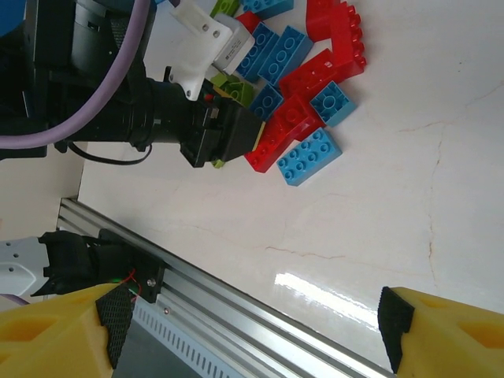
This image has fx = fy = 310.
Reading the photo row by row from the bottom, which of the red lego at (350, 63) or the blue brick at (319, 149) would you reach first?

the blue brick

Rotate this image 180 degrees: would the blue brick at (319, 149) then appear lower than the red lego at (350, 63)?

no

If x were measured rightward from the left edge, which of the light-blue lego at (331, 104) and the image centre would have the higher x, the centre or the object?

the object

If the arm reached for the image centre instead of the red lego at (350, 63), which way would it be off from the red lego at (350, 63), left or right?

left

